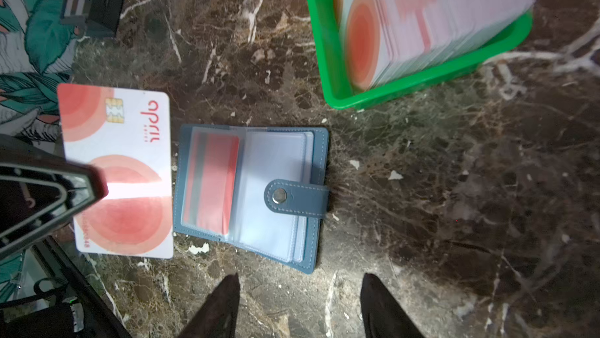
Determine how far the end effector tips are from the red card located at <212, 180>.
5.6 inches

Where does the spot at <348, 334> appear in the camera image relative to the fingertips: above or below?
below

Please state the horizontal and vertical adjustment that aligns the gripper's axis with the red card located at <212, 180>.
left: 3.2 inches, down: 0.9 inches

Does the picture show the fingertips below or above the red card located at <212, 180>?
below

